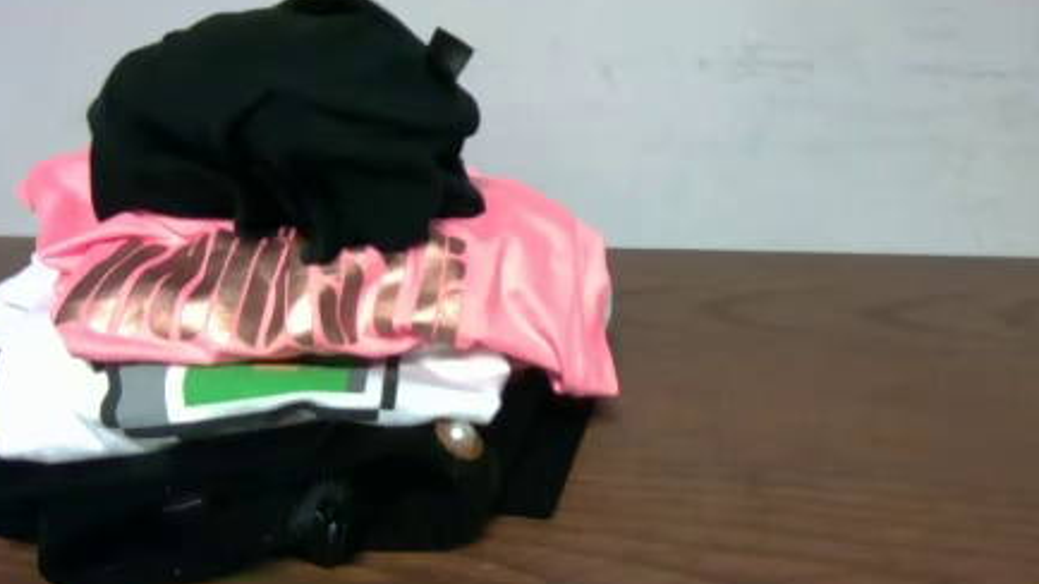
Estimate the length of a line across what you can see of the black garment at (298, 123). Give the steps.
Real size: about 16.0 cm
Edges: (91, 134), (476, 114)
Apparent size = sqrt((476 - 91)^2 + (134 - 114)^2) = 386 px
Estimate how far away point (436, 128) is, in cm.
35.1
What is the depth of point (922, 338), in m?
0.505
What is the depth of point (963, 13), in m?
0.530
